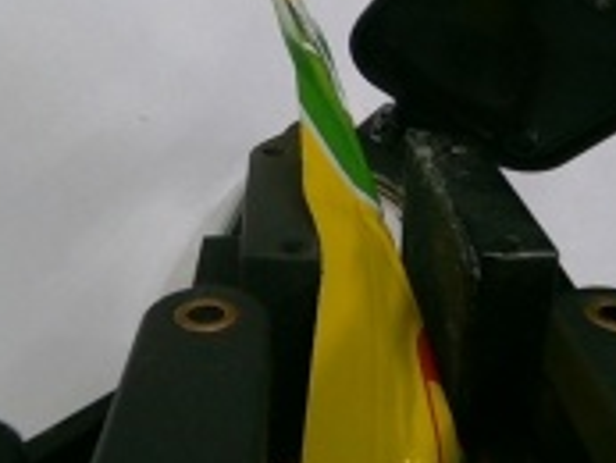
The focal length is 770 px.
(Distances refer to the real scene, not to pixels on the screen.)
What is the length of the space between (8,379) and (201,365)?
19.7cm

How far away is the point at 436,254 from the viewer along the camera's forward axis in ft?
0.300

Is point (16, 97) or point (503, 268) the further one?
point (16, 97)

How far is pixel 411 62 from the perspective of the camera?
0.212 metres

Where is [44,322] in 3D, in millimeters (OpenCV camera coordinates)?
(-87, 30, 254)

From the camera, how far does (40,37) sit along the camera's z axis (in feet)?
0.926

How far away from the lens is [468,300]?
82 millimetres

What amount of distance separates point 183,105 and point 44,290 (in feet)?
0.295

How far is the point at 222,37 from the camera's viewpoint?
315mm

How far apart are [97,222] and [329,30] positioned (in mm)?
138

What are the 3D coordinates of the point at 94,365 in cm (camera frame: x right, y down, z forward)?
(-7.1, 4.4, 25.7)

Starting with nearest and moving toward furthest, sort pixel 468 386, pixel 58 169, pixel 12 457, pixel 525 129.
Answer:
pixel 12 457, pixel 468 386, pixel 525 129, pixel 58 169

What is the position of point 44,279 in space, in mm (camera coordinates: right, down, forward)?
(-89, 16, 258)

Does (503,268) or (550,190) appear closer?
(503,268)

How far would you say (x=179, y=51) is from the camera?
1.000 ft

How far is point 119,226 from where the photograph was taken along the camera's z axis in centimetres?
27.4

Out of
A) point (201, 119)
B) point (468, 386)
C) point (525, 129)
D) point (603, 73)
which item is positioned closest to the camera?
point (468, 386)

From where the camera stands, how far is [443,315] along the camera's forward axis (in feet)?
0.291

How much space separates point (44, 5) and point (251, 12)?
0.282 ft

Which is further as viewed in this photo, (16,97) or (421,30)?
(16,97)

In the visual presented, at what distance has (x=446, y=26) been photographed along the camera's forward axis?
0.650 ft

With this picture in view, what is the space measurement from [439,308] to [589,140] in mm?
142

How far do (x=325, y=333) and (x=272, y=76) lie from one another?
244mm
